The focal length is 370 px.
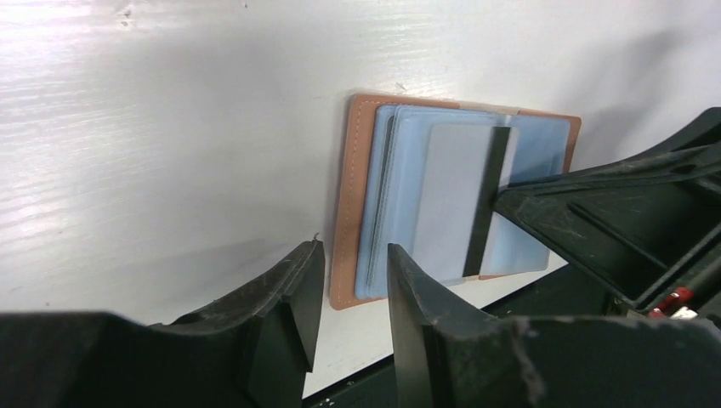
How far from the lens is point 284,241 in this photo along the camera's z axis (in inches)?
6.47

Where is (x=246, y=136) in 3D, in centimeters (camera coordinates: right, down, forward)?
(-4.6, -2.7, 14.1)

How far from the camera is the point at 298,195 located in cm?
15.9

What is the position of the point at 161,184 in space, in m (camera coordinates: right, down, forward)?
(-0.074, -0.009, 0.133)

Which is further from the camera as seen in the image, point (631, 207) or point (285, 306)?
point (631, 207)

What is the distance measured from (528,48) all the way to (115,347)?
21.1 centimetres

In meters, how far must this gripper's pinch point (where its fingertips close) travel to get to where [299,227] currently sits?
0.030

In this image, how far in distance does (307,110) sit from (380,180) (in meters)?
0.045

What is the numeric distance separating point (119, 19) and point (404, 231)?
13.7 cm

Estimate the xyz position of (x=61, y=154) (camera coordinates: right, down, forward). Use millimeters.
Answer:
(-97, -17, 116)

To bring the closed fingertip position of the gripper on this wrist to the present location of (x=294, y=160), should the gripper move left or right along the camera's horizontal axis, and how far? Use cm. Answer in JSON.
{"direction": "left", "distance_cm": 2.5}

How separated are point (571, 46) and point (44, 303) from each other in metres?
0.270

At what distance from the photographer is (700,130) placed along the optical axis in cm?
18.0

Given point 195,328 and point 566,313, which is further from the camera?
point 566,313

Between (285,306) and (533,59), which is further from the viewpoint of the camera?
(533,59)

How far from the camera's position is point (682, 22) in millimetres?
241

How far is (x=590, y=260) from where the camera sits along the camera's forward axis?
0.182m

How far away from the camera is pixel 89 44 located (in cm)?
11.0

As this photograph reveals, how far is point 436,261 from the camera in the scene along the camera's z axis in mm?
198

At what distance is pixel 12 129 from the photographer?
109 mm

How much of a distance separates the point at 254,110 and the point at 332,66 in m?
0.035

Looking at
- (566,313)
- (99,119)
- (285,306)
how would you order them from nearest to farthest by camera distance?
(285,306), (99,119), (566,313)

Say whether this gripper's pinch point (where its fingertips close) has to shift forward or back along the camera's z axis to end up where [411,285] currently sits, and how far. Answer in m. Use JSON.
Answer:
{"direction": "back", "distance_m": 0.054}

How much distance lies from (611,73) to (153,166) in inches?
10.15

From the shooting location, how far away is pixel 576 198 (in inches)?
7.09

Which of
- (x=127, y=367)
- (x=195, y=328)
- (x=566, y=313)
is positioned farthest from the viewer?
(x=566, y=313)

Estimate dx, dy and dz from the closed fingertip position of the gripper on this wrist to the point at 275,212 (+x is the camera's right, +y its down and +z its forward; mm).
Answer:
(-34, -15, 8)
